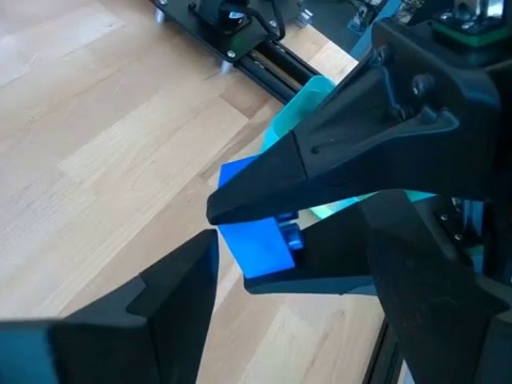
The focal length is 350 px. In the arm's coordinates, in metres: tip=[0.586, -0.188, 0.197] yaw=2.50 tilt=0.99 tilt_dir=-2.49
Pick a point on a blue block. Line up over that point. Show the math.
Blue block: pixel (254, 238)
Spot straight below the gripper: (279, 262)
Gap right in the picture ≈ -0.011 m
Gap up in the picture ≈ 0.004 m
Picture right, in the arm's axes = (cos(yaw), sin(yaw)) = (cos(2.50), sin(2.50)) = (-0.801, 0.598)
Picture up, in the arm's axes = (-sin(yaw), cos(yaw)) = (-0.598, -0.801)
Move = gap right * picture right + gap up * picture up = -0.011 * (-0.801, 0.598) + 0.004 * (-0.598, -0.801) = (0.006, -0.010) m
Target = tip + move = (0.586, -0.188) + (0.006, -0.010) = (0.592, -0.198) m
Length of the move = sqrt(0.006^2 + (-0.010)^2) = 0.012 m
Lined up to begin with (within 0.02 m)? 0.012 < 0.02, so yes
